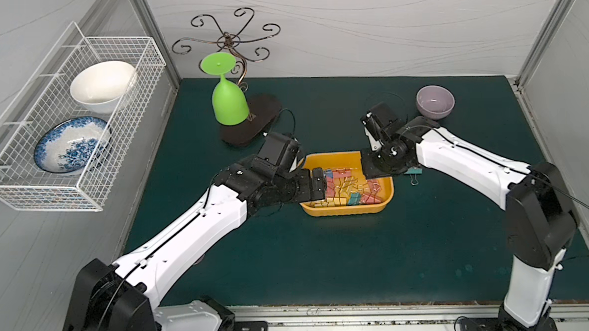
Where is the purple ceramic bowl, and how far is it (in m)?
(434, 101), 1.149 m
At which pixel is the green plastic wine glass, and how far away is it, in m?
(231, 106), 0.870 m
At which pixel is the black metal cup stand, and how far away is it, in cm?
(263, 109), 113.9 cm
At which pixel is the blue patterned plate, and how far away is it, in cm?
(67, 144), 65.9 cm
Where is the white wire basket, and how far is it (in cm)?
(71, 131), 65.5 cm
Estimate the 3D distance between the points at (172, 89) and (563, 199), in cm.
115.6
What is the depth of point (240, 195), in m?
0.548
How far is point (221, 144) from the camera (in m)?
1.080
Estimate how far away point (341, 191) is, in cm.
96.0
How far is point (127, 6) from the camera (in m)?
0.989
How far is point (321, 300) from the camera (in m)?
0.801
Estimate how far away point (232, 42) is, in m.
0.887
